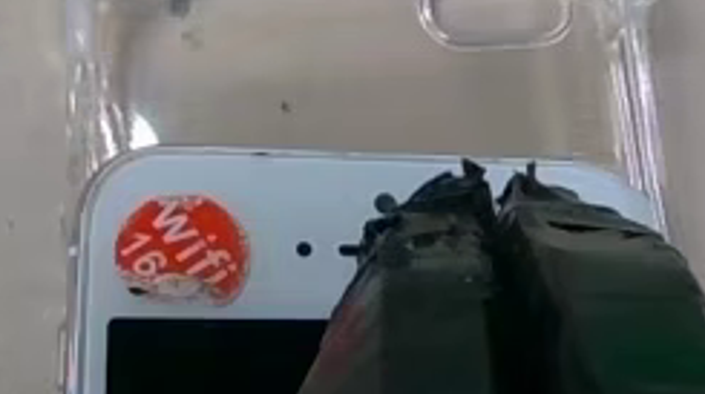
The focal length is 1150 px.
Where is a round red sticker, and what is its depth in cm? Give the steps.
Location: (179, 245)
Opposite edges: (116, 241), (248, 253)
Span in the image = √((248 - 116)² + (253 - 241)²) = 133 px
Actual span ≈ 1.1 cm
Depth = focal length · actual span / span in the image = 1150 · 1.1 / 133 = 9.5 cm
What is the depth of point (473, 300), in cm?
7.7
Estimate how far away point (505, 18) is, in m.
0.110
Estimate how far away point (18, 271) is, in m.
0.100
